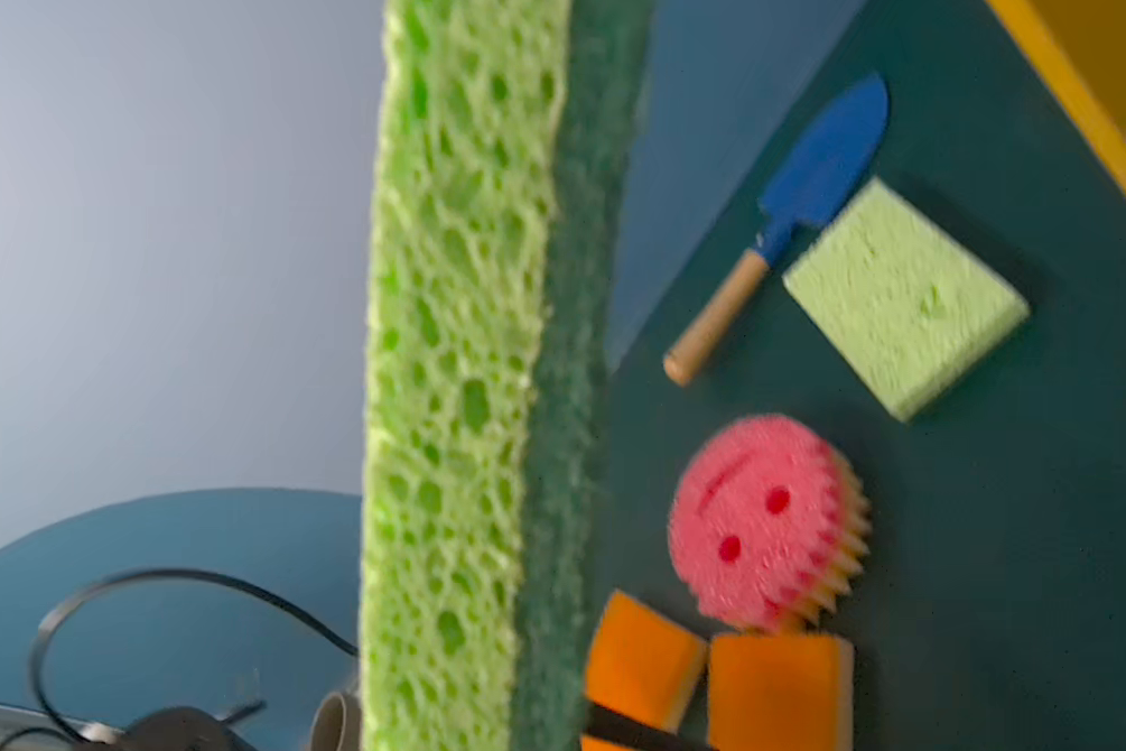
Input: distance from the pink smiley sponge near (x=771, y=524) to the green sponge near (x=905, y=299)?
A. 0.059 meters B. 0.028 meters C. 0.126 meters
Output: C
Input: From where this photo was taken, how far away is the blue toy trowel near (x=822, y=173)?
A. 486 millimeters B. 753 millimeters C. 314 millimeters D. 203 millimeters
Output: A
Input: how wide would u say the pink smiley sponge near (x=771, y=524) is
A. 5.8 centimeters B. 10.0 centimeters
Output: B
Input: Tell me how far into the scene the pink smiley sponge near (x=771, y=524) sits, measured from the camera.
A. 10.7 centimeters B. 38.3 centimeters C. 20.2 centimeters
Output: B
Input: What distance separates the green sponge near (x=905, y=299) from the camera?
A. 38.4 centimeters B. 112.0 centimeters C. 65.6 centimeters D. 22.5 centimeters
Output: A
